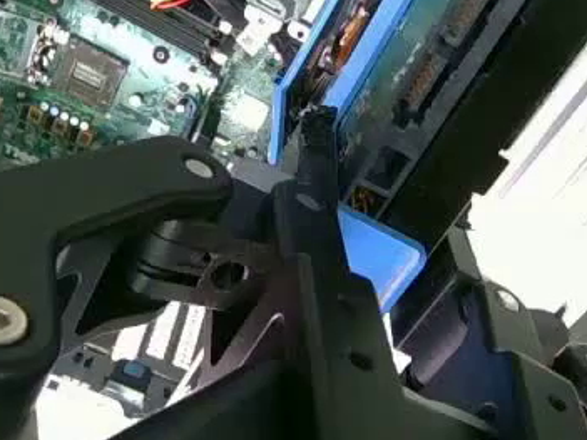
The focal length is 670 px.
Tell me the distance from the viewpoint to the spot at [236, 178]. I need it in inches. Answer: 4.7 inches
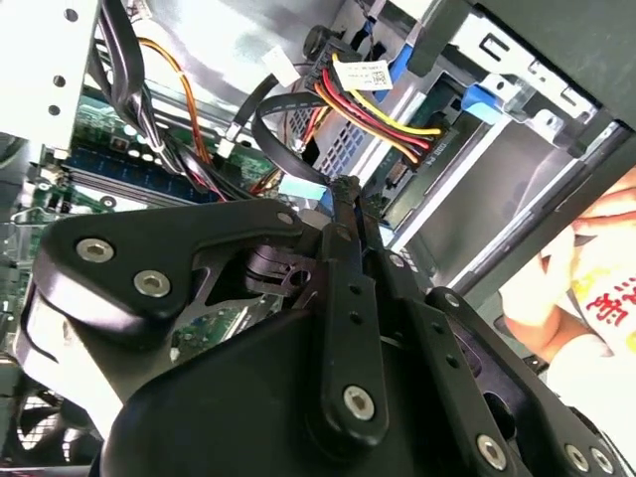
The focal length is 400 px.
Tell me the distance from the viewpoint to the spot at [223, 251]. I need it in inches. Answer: 3.7 inches
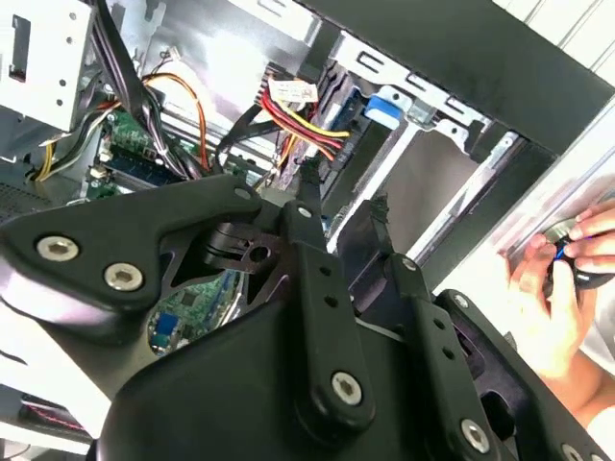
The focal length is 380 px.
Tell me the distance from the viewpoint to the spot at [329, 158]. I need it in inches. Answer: 8.1 inches
